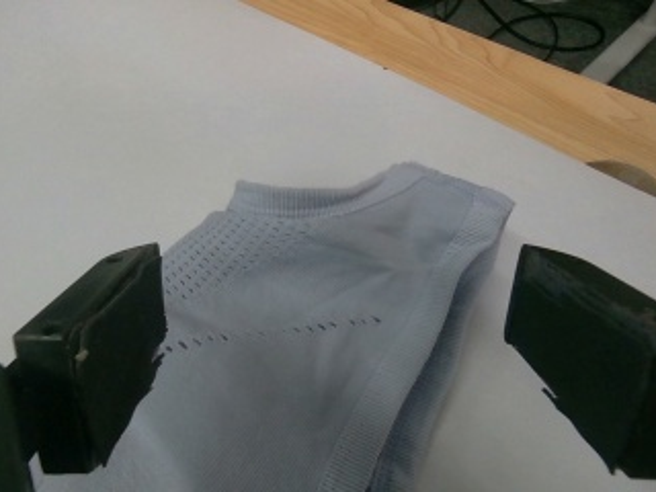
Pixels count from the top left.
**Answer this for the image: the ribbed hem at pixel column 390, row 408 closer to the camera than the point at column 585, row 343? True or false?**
false

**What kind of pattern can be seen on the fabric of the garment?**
It has rows of small holes knitted into it.

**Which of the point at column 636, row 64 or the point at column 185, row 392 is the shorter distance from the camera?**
the point at column 185, row 392

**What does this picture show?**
A light blue-grey knitted garment lies on a white surface between two dark gripper fingers, with a wooden edge and some cables in the background.

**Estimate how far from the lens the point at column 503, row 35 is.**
1.393 m

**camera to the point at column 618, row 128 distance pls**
0.293 m

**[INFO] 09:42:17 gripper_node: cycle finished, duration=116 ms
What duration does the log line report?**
116 ms

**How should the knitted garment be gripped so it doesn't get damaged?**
Gently, without snagging the knit

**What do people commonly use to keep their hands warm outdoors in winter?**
Gloves or mittens

